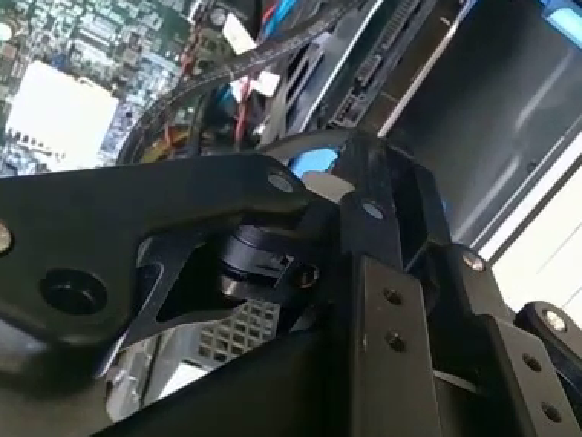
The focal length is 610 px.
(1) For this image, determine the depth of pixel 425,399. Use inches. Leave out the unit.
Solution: 3.0
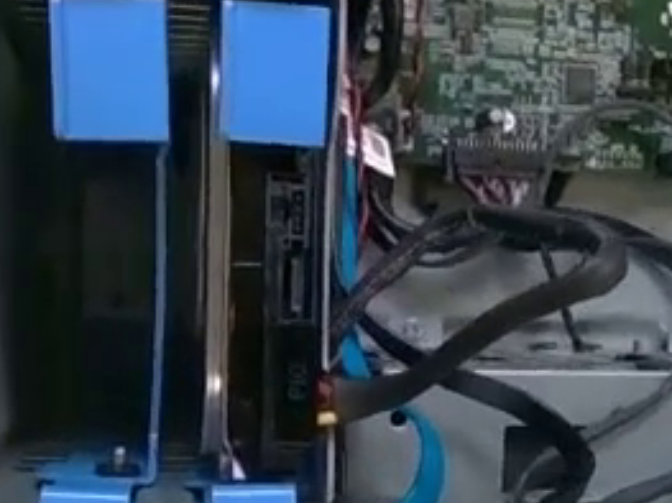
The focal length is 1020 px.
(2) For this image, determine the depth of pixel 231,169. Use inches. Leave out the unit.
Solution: 7.9
